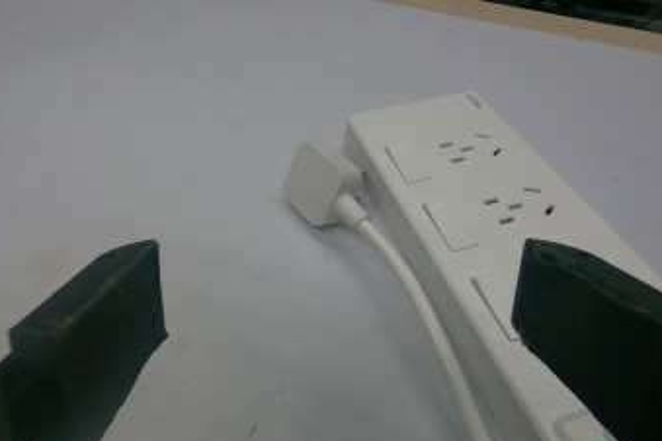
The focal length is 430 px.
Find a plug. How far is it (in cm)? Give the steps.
Position in the image: (321, 182)
Edge pixels: (299, 211), (341, 152)
Span in the image = sqrt((341 - 299)^2 + (211 - 152)^2) = 72 px
True span ≈ 3.8 cm
Depth = focal length * true span / span in the image = 430 * 3.8 / 72 = 22.7 cm
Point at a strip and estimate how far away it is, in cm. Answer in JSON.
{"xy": [489, 213], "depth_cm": 20.0}
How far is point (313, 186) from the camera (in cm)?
21.7
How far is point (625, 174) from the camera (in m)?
0.25
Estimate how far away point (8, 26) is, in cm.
38.2
